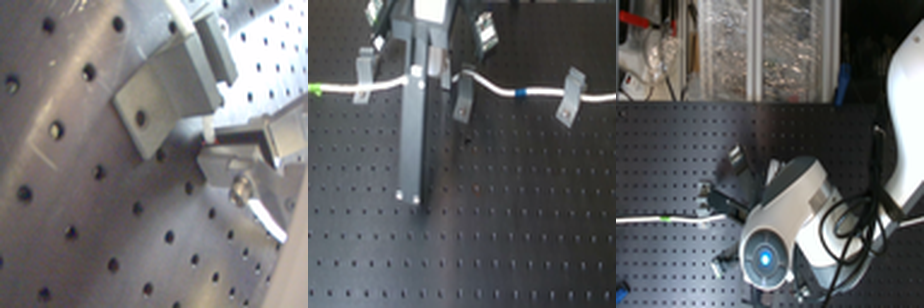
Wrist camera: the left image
### Estimate the real-world distance between the point at 186,172 and the clip @ 169,85. Roughly is fine.
About 4 centimeters, straight-line.

### Where along the depth axis is the clip @ 169,85, counting from the camera? Roughly is fine.
Depth: 13 centimeters.

### Looking at this photo, what's the depth of the point at 201,172? Roughly is fine.
Depth: 15 centimeters.

### Find the depth of the point at 186,172. Roughly is fine.
I'd say 14 centimeters.

### What's the distance to the point at 266,263 from the camera position? Roughly is fine.
Maybe 20 centimeters.

### How far is the point at 8,256 from me, looking through this camera? Roughly is fine.
Depth: 9 centimeters.

### Distance of the point at 201,172 relative to the point at 150,15? Roughly is fine.
Looks like 7 centimeters.

### quick q: the point at 261,244 farther from cam than the point at 150,15?
yes

